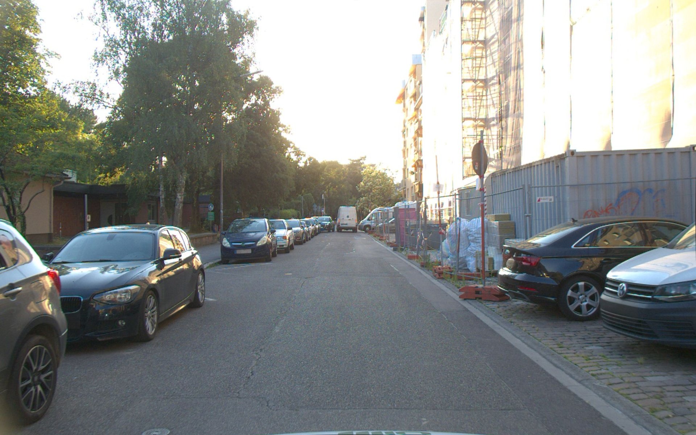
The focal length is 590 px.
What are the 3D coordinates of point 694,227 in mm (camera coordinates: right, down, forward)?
(4164, 158, 7165)

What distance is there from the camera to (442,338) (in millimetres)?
7411

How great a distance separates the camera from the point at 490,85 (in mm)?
30638

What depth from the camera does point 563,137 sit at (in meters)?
20.2

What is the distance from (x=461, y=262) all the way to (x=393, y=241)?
15.7 metres

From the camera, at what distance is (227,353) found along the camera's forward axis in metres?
6.75

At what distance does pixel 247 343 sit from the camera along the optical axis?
716 cm

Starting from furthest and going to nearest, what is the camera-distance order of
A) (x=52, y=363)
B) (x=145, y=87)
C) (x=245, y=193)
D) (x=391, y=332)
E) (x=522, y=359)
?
(x=245, y=193), (x=145, y=87), (x=391, y=332), (x=522, y=359), (x=52, y=363)

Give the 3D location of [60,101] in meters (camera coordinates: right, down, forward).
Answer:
(-13.42, -4.90, 26.80)

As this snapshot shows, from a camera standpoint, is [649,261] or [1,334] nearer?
[1,334]

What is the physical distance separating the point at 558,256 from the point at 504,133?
2027 centimetres

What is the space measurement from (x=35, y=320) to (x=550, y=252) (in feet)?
21.8

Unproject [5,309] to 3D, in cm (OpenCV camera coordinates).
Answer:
(-241, 63, 404)

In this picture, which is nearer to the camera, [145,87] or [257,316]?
[257,316]

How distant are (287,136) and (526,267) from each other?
66.0m

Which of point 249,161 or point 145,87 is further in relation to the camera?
point 249,161

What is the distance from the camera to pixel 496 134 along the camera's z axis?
29350mm

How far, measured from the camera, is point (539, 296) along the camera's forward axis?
8.51 meters

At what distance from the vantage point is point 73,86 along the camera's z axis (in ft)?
85.3

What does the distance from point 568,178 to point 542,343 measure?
15.6ft

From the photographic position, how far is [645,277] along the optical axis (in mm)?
6166

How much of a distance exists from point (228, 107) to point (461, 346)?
2442 centimetres

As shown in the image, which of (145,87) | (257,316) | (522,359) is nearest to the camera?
(522,359)
